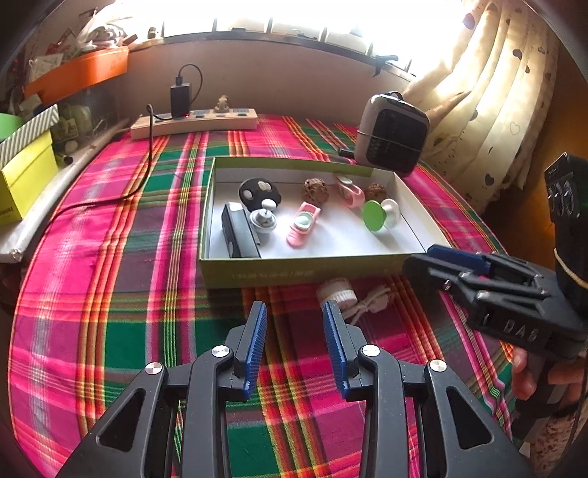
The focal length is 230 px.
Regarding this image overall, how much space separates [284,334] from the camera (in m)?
0.15

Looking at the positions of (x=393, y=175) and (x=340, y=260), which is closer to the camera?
(x=340, y=260)

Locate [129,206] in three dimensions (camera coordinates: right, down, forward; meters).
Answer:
(-0.184, -0.049, 0.202)

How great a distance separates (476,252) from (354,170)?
23.6cm

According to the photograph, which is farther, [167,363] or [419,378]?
[167,363]

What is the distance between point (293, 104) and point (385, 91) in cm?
27.7

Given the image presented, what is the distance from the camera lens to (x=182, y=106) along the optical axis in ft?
1.07

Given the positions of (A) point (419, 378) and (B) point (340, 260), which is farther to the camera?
(B) point (340, 260)

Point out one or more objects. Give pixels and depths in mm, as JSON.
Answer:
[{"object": "green-capped spool", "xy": [379, 217], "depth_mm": 224}, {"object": "plaid cloth", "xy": [110, 294], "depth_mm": 137}]

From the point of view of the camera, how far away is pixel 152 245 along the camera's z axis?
177mm

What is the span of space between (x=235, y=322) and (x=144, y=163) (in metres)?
0.28

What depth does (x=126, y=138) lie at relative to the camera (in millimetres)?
320

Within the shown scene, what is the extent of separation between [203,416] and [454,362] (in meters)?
0.21

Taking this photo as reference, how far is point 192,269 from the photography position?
0.561 ft

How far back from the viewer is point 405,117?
10.76 inches

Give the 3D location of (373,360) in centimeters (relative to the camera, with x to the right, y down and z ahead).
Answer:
(2.8, 4.0, 7.1)

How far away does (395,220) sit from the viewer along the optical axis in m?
0.23

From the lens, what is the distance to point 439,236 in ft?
0.71
